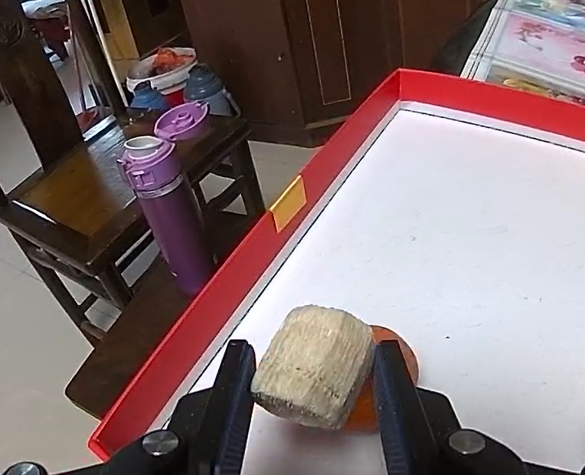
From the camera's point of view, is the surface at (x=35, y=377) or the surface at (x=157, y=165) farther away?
surface at (x=35, y=377)

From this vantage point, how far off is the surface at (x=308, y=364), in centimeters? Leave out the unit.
10.7

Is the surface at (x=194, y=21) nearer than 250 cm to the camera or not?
yep

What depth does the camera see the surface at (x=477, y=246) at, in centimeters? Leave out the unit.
19.8

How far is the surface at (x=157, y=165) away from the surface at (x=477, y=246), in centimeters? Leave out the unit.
36.2

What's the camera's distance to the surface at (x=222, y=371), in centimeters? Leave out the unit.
10.6

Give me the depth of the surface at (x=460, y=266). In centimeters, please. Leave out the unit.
19.1

